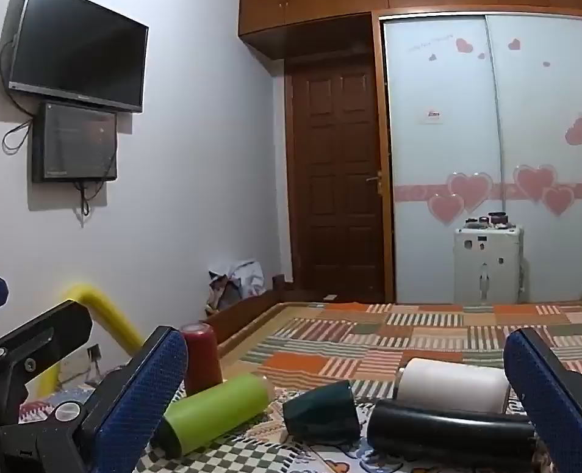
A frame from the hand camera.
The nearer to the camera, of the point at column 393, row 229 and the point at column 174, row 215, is the point at column 174, row 215.
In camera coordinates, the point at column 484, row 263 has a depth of 1.7 metres.
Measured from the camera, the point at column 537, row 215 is 1.9 metres away.
